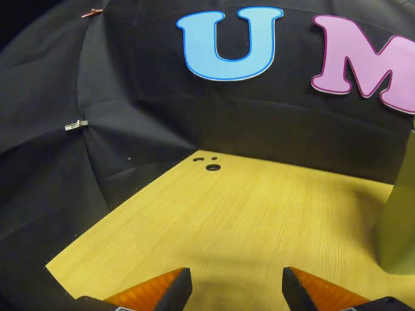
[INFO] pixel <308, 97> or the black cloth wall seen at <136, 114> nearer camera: Pixel <308, 97>
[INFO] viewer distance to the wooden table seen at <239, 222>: 16 inches
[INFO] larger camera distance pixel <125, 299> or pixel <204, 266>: Pixel <204, 266>
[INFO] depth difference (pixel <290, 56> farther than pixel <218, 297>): 9 inches
